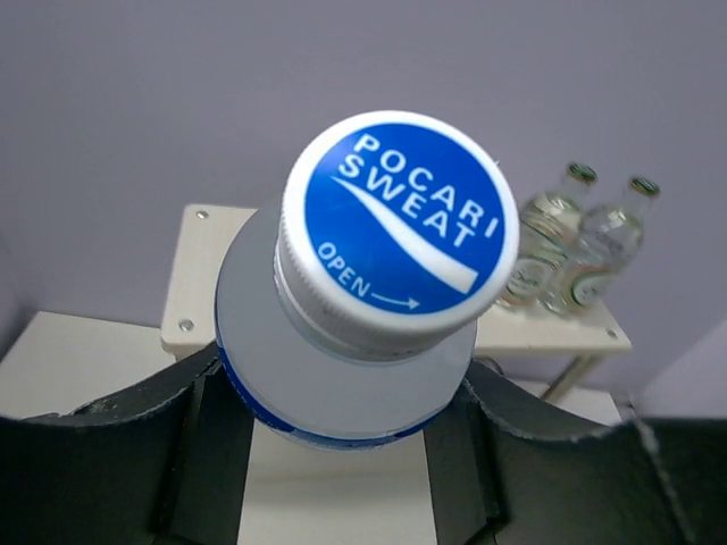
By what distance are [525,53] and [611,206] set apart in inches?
7.57

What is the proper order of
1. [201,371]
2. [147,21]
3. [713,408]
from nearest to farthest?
[201,371]
[147,21]
[713,408]

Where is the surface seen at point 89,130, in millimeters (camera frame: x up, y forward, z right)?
(178, 538, -334)

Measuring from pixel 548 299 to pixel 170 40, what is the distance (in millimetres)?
503

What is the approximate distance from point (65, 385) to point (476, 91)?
71.9cm

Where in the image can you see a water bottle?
[398,227]

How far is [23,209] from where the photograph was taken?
0.62 meters

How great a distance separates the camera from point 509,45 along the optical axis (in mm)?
481

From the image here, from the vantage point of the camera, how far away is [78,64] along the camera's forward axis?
0.49 metres

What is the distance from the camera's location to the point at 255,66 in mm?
491

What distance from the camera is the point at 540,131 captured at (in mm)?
544

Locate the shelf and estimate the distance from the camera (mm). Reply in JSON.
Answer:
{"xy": [194, 273], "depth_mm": 433}

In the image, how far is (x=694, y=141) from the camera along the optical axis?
0.55m

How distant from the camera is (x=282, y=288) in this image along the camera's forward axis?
7.6 centimetres

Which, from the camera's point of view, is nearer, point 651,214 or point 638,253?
point 651,214

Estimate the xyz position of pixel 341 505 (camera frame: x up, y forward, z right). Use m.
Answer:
(-0.335, 0.643, -0.030)

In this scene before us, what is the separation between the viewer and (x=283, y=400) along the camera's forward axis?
0.09 m

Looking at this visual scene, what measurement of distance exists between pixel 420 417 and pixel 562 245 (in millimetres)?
403

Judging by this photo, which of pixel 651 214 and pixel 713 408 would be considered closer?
pixel 651 214
